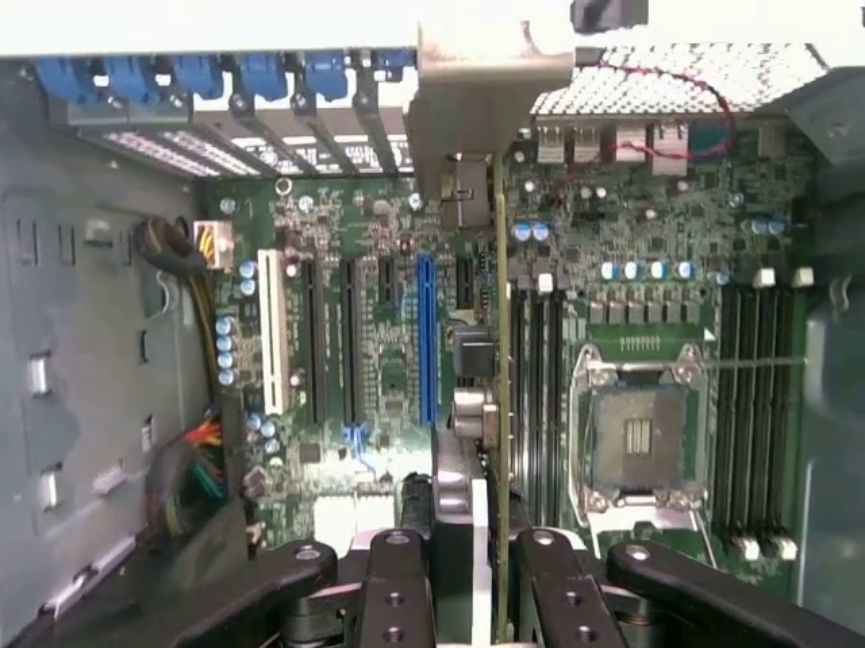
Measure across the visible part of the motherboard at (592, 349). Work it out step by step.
Physical size ≈ 31.6 cm
Edge pixels: (217, 326), (801, 363)
Apparent size = √((801 - 217)² + (363 - 326)²) = 585 px
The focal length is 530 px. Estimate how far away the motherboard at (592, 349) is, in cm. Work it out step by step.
Depth = focal length · physical size / apparent size = 530 · 31.6 / 585 = 28.6 cm
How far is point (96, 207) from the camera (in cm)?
20.0
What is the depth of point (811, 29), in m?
0.13
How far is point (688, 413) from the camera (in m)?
0.29
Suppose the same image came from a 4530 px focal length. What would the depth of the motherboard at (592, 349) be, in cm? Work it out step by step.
Depth = focal length · physical size / apparent size = 4530 · 31.6 / 585 = 244.7 cm
